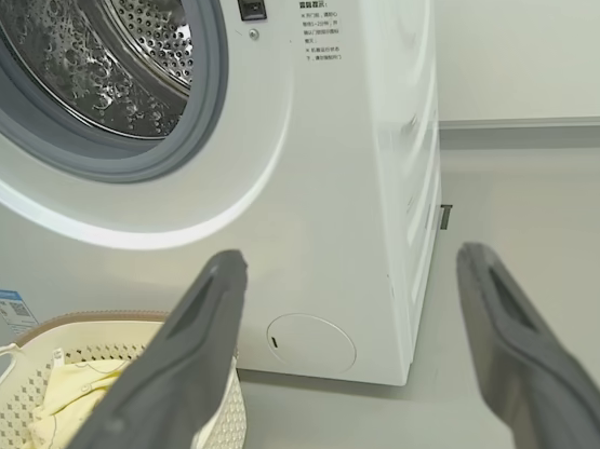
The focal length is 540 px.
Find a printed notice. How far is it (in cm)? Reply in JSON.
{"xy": [318, 15], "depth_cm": 40.5}
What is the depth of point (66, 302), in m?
0.68
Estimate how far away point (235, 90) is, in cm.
47.7
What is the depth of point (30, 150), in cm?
57.3
